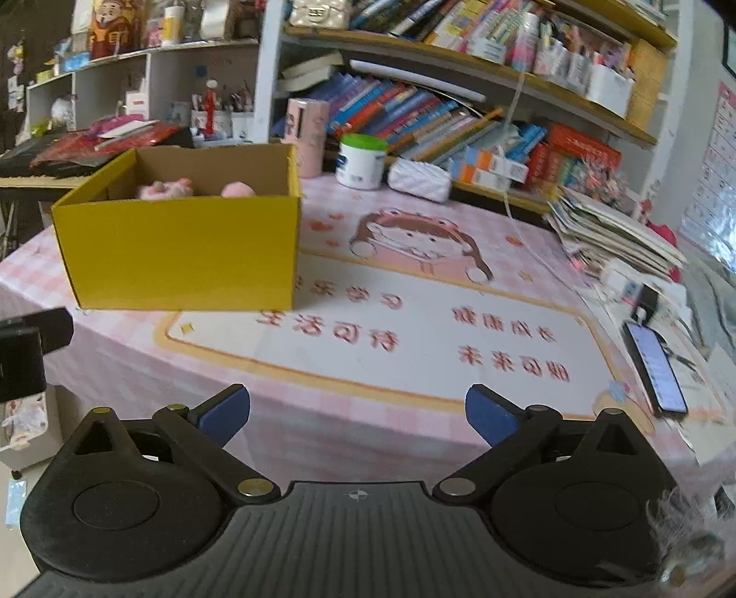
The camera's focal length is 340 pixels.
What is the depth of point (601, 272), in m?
0.530
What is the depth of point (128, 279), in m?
0.277
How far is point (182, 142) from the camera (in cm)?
73.5
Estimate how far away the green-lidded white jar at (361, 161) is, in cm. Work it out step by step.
Actual size ≈ 9.6 cm
Opposite edges: (336, 157), (384, 166)
Apparent size = √((384 − 336)² + (166 − 157)²) = 49 px
Depth = focal length × actual size / apparent size = 340 × 9.6 / 49 = 66.6 cm
